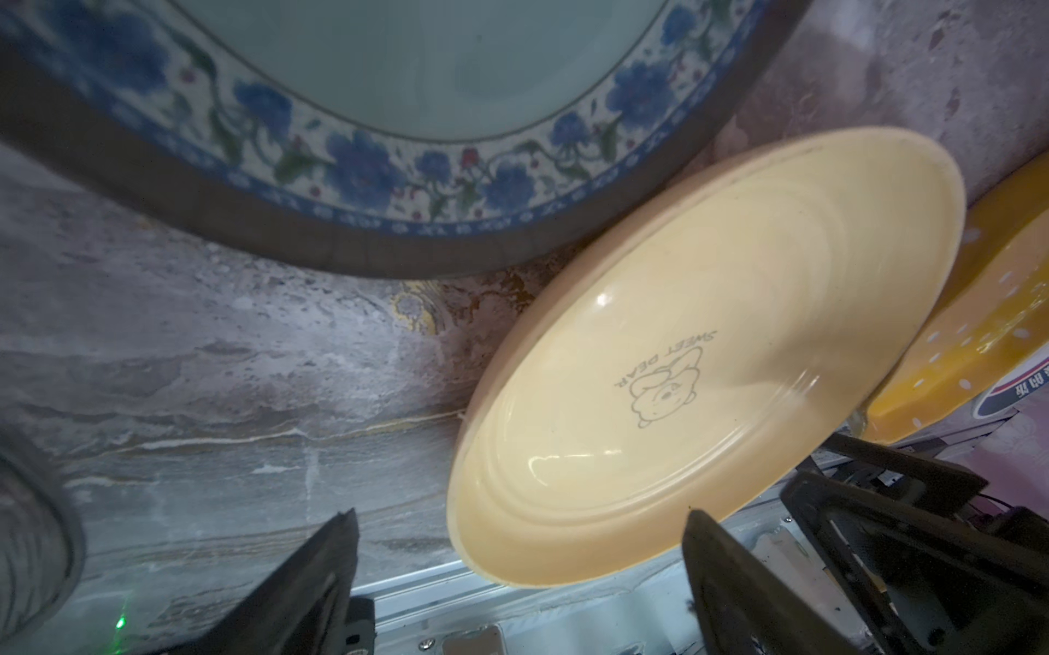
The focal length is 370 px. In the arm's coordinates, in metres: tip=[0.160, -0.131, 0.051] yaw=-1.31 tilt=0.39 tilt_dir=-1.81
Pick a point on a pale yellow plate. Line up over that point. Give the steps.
Pale yellow plate: pixel (712, 337)
Going straight down, the gripper lands at: (473, 400)
Offset right in the image ≈ 0.096 m
Offset up in the image ≈ 0.004 m
Image right, in the arm's axes = (cos(yaw), sin(yaw)) = (cos(-1.31), sin(-1.31)) = (0.258, -0.966)
Image up, in the arm's axes = (-sin(yaw), cos(yaw)) = (0.966, 0.258)
Move = offset right · image right + offset up · image up = 0.096 · (0.258, -0.966) + 0.004 · (0.966, 0.258) = (0.029, -0.092) m
Goal = tip + move = (0.160, -0.131) + (0.029, -0.092) = (0.189, -0.223) m
Distance to move = √(0.029² + (-0.092)²) = 0.096 m
Lined up before the move (within 0.02 m)? 0.096 ≥ 0.02, so no
